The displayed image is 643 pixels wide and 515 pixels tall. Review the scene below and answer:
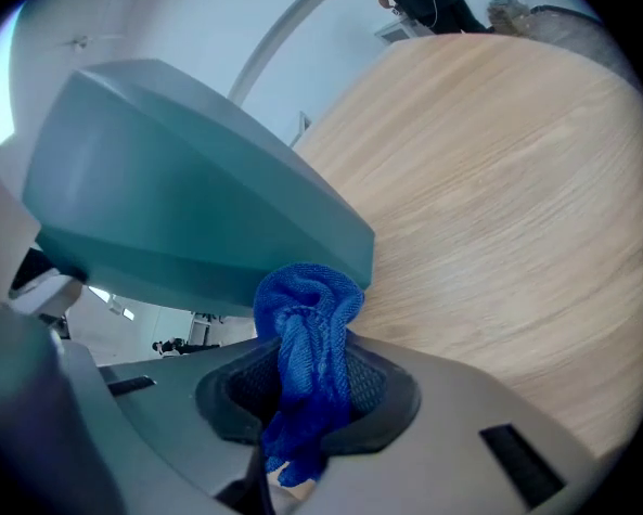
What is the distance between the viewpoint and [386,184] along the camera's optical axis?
211 millimetres

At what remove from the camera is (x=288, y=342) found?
7.9cm

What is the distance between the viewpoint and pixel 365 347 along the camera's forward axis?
7.6cm

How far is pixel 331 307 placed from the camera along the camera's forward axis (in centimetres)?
9.2

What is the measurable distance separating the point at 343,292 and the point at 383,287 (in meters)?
0.098

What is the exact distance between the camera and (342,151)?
0.342 m

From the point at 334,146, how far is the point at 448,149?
0.307 meters

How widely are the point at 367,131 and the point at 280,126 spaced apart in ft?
6.280

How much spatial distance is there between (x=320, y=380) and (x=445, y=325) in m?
0.121

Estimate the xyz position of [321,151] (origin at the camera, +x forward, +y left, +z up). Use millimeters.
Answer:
(448, -4, 324)

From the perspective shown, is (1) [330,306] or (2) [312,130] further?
(2) [312,130]

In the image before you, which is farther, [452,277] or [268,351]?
[452,277]

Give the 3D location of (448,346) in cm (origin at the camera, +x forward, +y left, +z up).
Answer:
(11.4, -11.0, -7.6)

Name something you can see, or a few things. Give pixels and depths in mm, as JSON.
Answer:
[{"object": "cloth", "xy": [310, 342], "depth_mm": 79}]

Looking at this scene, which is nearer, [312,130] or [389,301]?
[389,301]

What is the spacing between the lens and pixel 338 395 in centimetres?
7.1

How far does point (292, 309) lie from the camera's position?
0.298 feet

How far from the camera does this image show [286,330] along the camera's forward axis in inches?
3.27
